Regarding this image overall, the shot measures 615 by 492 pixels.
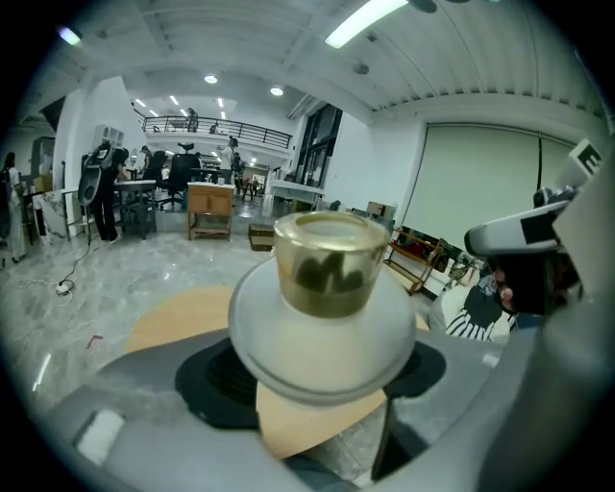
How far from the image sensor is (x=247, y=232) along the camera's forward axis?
2.239 meters

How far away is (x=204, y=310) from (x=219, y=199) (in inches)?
66.84

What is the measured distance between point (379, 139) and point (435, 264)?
228.1 cm

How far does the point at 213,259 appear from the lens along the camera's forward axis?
136.7 cm

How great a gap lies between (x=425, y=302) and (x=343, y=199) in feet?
7.941

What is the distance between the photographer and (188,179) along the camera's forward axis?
2.034 meters

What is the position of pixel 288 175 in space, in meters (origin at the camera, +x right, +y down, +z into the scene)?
(-0.881, -2.959, 5.411)

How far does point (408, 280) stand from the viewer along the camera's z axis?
1.643m

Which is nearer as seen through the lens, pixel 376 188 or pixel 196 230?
pixel 196 230

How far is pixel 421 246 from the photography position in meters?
1.828

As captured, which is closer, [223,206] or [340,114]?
[223,206]

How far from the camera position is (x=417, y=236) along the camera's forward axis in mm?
1906

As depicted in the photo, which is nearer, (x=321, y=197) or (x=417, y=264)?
(x=417, y=264)

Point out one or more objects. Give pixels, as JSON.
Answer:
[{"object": "container", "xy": [327, 312]}]

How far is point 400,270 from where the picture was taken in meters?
1.846

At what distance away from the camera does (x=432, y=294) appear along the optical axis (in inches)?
60.59

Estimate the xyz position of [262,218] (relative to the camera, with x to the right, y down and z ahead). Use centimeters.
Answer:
(-79.9, -51.0, 232.7)

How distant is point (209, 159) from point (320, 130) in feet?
17.851
